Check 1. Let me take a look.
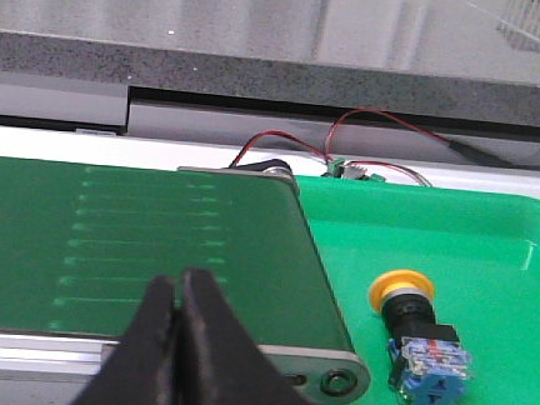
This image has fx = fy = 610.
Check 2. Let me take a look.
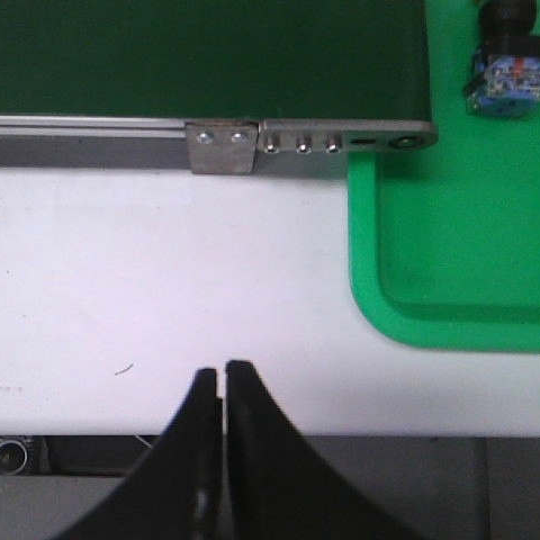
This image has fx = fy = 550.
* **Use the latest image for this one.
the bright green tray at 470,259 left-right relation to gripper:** right
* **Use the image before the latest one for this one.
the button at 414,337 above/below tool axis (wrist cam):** down: 13.5 centimeters
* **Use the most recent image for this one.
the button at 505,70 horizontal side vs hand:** right
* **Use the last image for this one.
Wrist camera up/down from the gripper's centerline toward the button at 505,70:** up
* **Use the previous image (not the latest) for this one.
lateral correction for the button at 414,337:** right: 12.4 centimeters
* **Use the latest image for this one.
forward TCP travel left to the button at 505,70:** 20.5 centimeters
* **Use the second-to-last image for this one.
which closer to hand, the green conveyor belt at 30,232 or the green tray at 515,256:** the green conveyor belt
